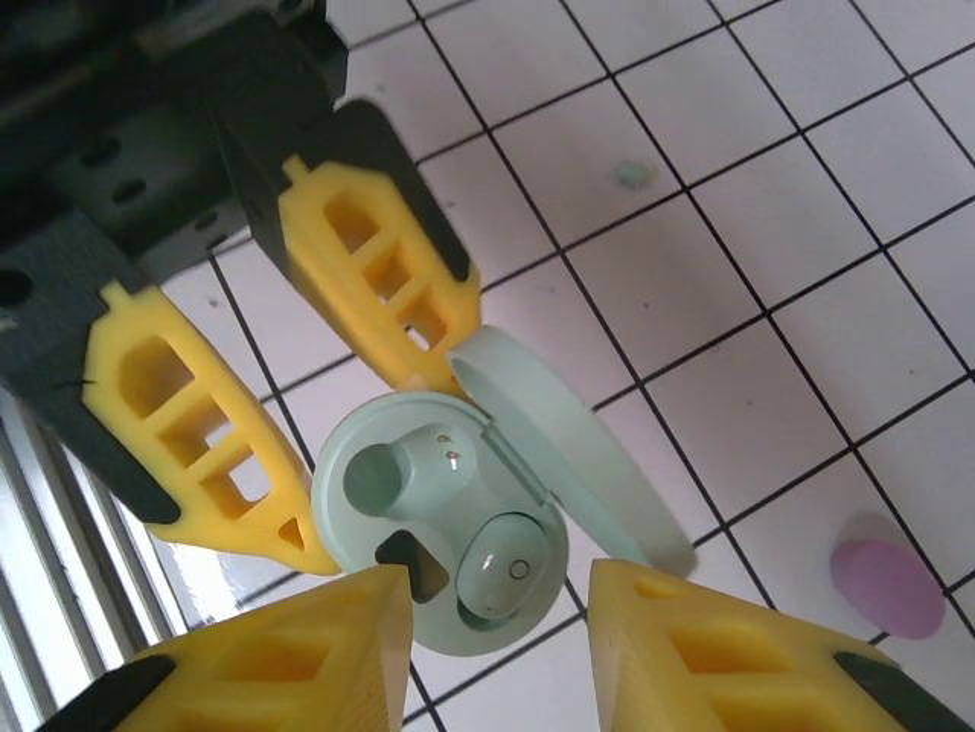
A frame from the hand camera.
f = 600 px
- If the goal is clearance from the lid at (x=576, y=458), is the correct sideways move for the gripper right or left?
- left
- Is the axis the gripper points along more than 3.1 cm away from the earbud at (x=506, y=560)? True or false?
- false
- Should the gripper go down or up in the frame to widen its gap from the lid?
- down
